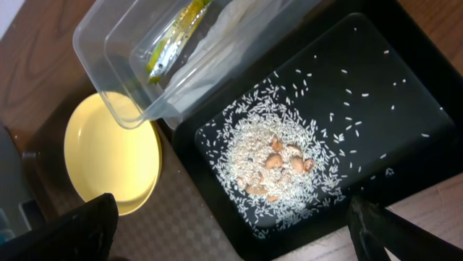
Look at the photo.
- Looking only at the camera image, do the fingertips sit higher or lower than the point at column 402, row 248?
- higher
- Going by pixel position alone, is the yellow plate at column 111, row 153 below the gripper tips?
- no
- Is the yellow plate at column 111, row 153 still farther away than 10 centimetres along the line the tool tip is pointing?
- yes
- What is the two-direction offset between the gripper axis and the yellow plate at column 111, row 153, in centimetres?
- 18.8 centimetres to the left, 11.6 centimetres down
